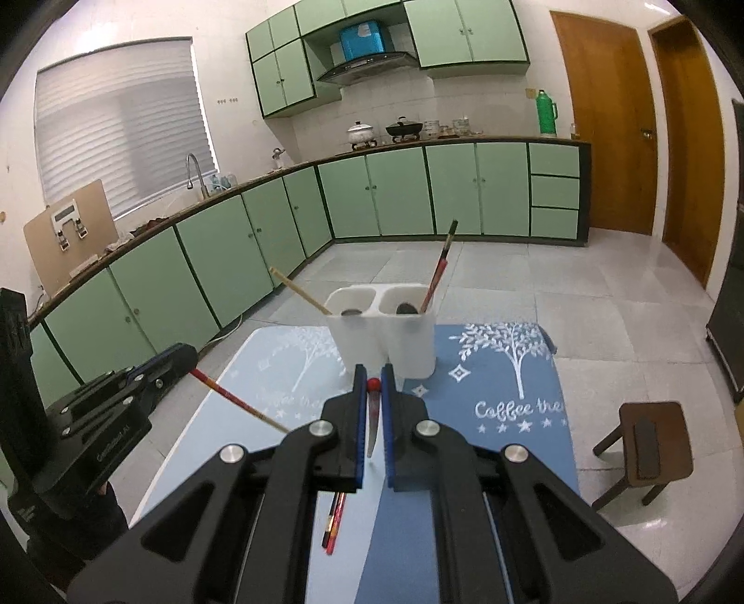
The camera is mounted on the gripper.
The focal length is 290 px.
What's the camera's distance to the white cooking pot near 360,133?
207 centimetres.
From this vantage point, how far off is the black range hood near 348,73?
173 centimetres.
